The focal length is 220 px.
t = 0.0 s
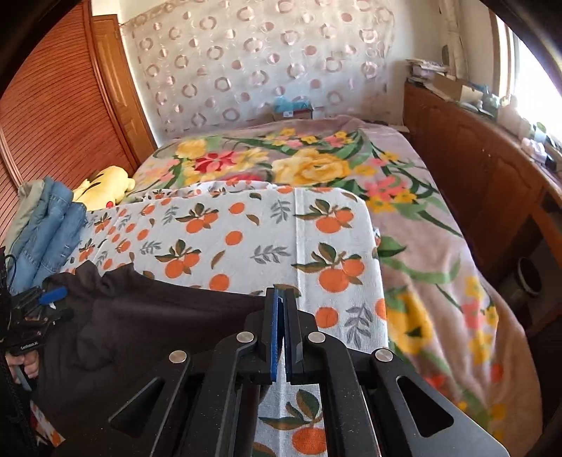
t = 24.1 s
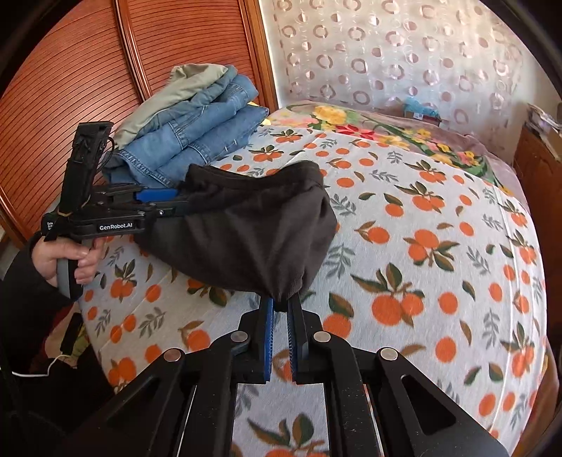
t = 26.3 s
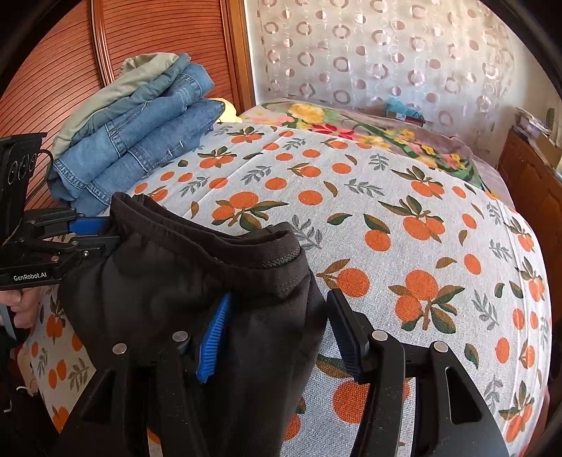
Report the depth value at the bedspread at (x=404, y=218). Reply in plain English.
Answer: The range from the camera to the bedspread at (x=404, y=218) is 0.169 meters.
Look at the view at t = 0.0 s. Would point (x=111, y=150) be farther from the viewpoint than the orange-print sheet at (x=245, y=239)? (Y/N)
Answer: Y
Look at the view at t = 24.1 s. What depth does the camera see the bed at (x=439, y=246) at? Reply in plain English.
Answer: Seen from the camera, the bed at (x=439, y=246) lies at a depth of 0.174 meters.
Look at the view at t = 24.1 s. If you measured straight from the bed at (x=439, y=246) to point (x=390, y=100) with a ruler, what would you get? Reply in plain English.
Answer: Between the bed at (x=439, y=246) and point (x=390, y=100), the distance is 1.926 meters.
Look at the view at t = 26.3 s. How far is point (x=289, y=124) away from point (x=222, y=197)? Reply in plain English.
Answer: The estimated distance from point (x=222, y=197) to point (x=289, y=124) is 0.868 meters.
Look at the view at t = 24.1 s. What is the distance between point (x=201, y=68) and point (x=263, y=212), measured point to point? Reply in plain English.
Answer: A string stretched from point (x=201, y=68) to point (x=263, y=212) would measure 0.324 meters.
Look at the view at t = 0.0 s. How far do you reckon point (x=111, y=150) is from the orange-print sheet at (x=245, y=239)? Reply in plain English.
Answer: The segment joining point (x=111, y=150) and the orange-print sheet at (x=245, y=239) has a length of 1.244 meters.
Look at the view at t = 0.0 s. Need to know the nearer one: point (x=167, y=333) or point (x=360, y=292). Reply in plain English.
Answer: Checking point (x=167, y=333) against point (x=360, y=292), the one with less depth is point (x=167, y=333).
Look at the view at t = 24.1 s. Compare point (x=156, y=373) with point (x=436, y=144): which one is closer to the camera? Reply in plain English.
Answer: Out of point (x=156, y=373) and point (x=436, y=144), closest to the camera is point (x=156, y=373).
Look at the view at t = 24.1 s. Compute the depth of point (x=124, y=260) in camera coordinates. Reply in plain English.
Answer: From the lens, point (x=124, y=260) is about 0.232 meters away.
